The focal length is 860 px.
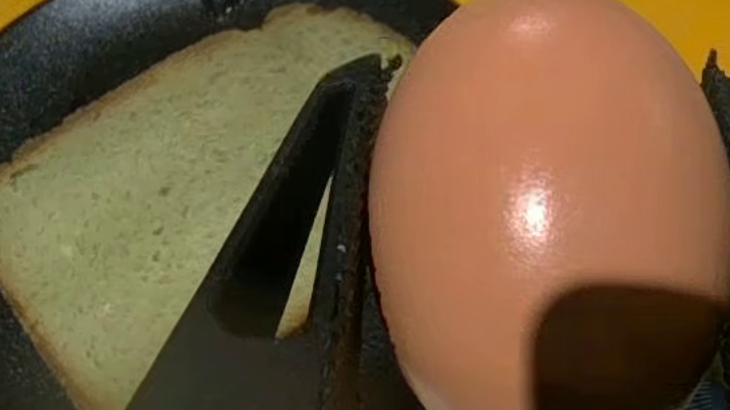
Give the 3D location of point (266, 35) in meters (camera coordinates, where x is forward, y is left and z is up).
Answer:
(0.273, 0.030, 0.054)

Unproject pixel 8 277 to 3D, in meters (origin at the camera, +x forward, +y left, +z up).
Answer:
(0.242, 0.093, -0.019)

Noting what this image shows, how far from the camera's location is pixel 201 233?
0.783 ft

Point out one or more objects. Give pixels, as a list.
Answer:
- egg (552, 222)

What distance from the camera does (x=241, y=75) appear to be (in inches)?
10.45

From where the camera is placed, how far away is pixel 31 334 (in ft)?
0.766

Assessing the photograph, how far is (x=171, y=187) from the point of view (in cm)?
24.8

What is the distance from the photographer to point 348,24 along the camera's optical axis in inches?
10.65

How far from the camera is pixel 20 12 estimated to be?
0.329 m

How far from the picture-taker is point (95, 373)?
0.733ft

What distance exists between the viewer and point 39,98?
289mm
